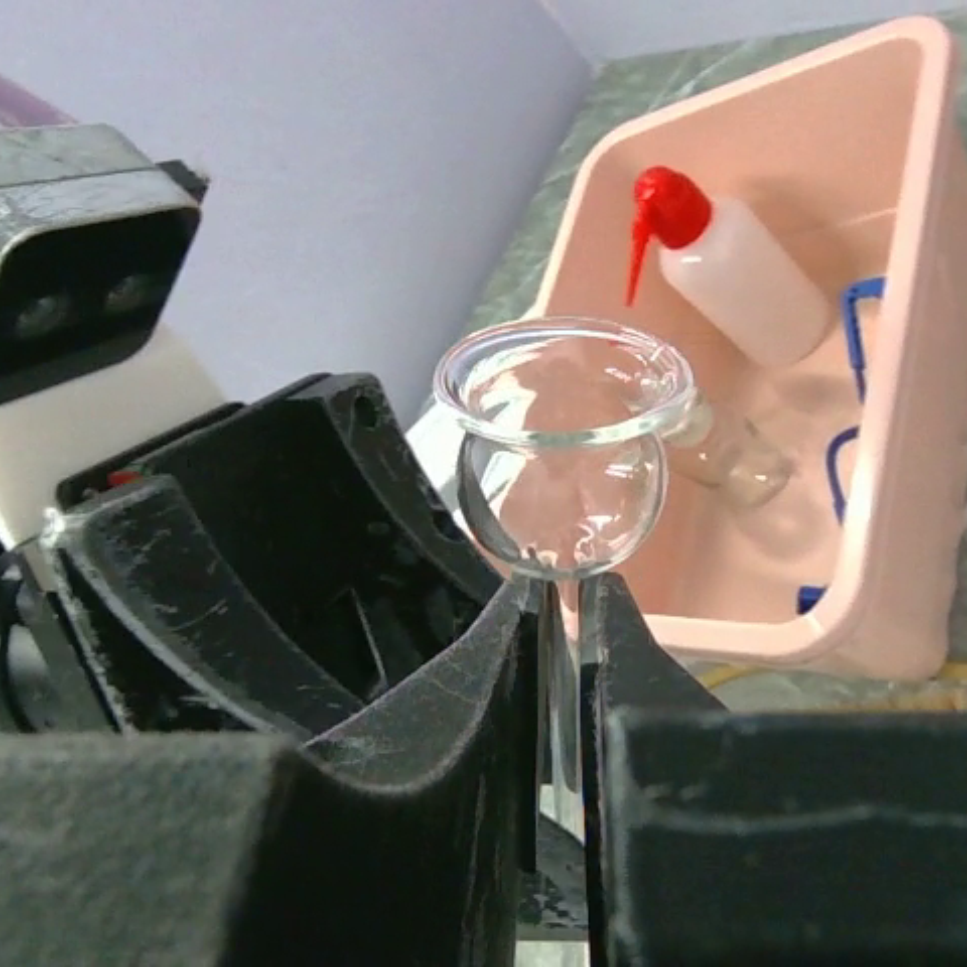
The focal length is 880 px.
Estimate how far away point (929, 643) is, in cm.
37.7
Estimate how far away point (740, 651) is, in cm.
30.5
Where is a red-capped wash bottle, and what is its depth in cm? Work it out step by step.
Position in the image: (730, 266)
Endpoints: (704, 315), (753, 213)
Apparent size = √((753 - 704)² + (315 - 213)²) = 113 px
Actual size ≈ 6.0 cm
Depth = focal length · actual size / apparent size = 880 · 6.0 / 113 = 46.7 cm
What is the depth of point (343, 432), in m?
0.194
